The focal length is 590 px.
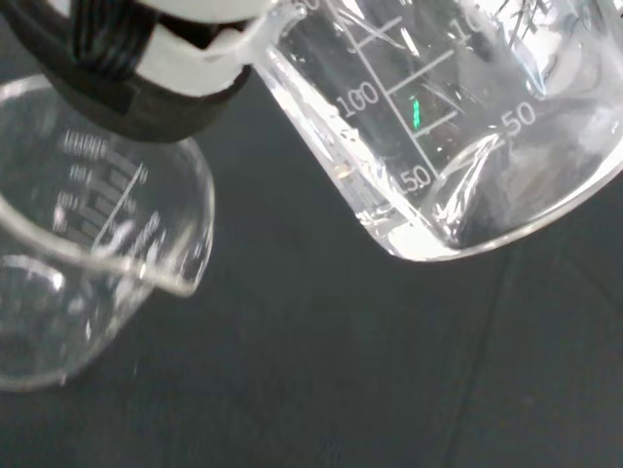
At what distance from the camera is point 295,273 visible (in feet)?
1.08

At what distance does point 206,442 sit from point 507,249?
0.32 metres

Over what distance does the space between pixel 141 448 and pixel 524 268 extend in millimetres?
343

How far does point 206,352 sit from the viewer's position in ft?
0.89

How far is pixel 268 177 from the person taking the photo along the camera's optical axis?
1.189 feet

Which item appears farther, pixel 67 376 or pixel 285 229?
pixel 285 229

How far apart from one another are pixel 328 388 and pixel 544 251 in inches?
11.54

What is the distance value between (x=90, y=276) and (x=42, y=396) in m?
0.05

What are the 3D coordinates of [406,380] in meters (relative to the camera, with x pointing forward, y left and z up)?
(0.334, -0.052, -0.082)

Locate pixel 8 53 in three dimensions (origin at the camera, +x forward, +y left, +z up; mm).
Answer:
(297, 151, 90)

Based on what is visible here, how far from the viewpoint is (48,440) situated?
21.5 centimetres

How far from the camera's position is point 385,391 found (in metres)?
0.32

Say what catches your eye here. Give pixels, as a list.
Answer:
- tilted clear glass beaker (458, 127)

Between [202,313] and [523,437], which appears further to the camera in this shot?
[523,437]

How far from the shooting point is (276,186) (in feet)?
1.19

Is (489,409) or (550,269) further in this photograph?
(550,269)

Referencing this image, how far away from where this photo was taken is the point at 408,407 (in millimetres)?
324

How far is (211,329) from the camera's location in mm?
280
